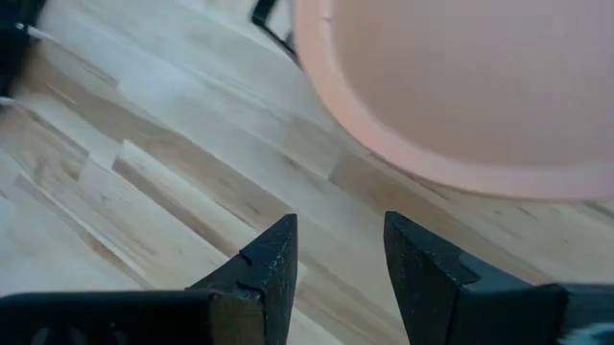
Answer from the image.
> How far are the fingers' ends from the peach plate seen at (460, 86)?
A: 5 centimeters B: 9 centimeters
B
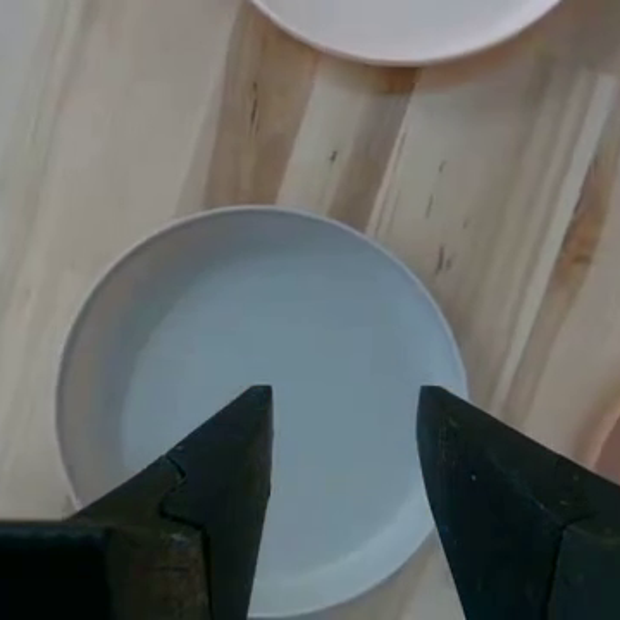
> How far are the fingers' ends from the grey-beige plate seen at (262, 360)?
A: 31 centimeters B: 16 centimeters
B
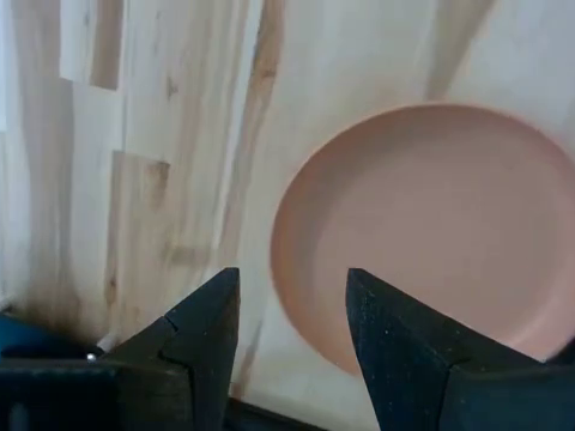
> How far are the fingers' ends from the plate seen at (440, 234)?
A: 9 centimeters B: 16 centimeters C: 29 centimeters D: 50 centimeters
B
